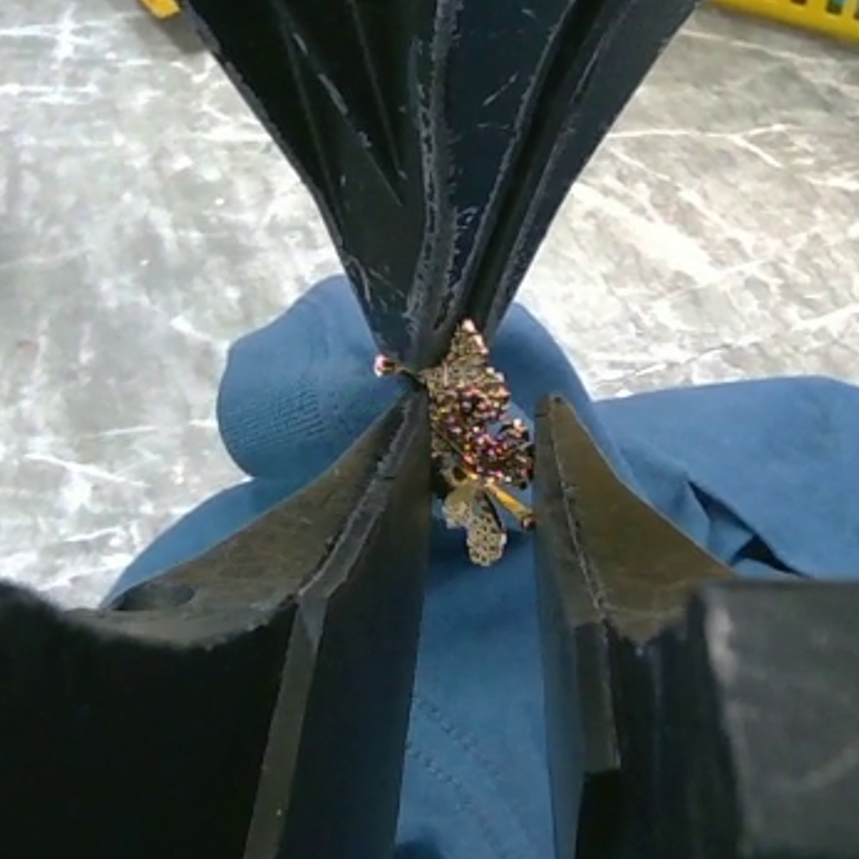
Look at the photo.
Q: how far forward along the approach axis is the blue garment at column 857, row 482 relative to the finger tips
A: Approximately 84 mm.
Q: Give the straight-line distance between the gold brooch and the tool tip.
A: Approximately 7 mm.
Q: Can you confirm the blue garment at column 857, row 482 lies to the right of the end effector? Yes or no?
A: Yes.
